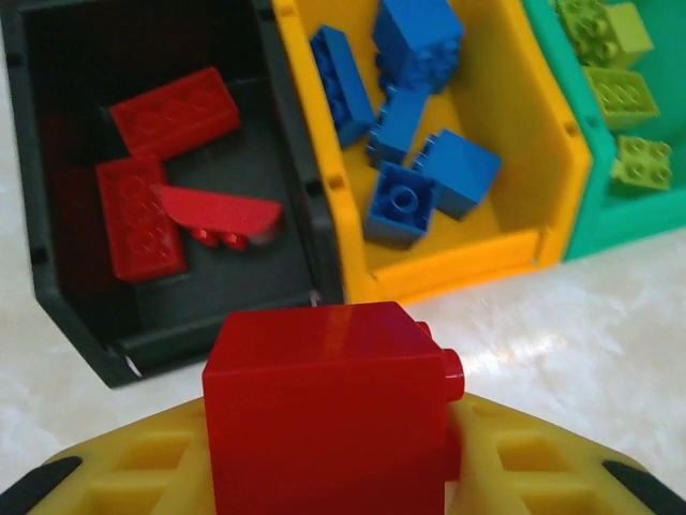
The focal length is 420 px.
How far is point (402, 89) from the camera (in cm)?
24.1
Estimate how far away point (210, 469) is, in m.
0.065
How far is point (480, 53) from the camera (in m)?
0.233
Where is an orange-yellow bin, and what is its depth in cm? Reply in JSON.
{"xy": [504, 101], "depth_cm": 22.5}
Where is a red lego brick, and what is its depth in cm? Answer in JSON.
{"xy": [187, 113], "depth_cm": 24.1}
